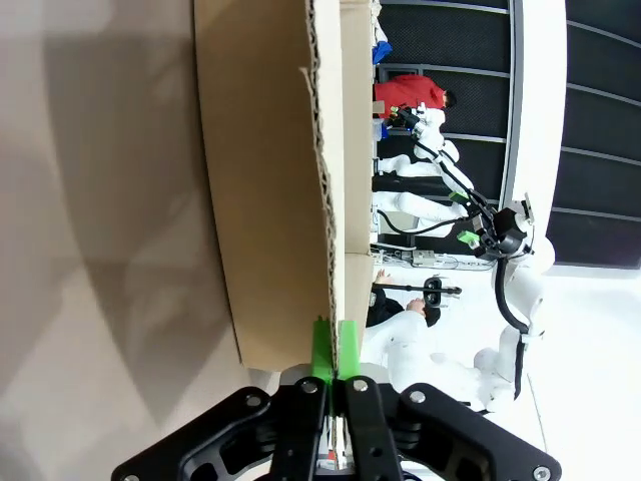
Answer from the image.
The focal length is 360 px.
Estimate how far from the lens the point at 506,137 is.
413.4 centimetres
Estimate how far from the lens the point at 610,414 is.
238.3 centimetres
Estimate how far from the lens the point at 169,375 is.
20.5 centimetres
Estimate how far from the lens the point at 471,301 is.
437.8 centimetres
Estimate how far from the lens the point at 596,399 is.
258.6 centimetres
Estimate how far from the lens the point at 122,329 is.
16.2 centimetres
